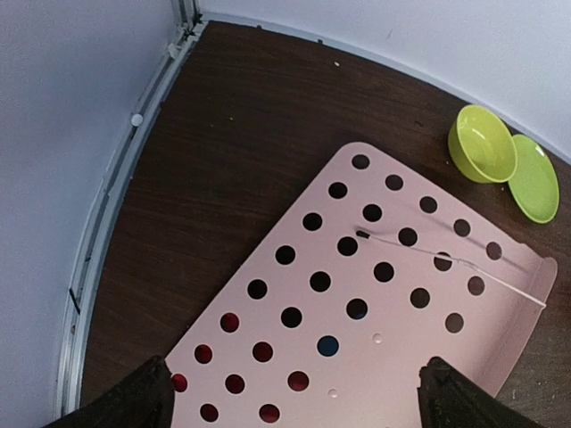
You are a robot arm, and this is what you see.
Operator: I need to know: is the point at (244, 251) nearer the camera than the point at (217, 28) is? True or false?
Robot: true
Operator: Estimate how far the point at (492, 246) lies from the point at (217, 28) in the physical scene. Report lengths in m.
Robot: About 0.458m apart.
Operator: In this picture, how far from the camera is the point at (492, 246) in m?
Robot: The depth is 0.264m.
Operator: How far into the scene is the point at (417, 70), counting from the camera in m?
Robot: 0.412m or so.
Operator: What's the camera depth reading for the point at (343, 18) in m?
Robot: Close to 0.363m.
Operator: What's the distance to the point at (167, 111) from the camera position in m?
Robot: 0.334m or so.
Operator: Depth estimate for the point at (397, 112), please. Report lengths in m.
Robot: Looks like 0.378m.
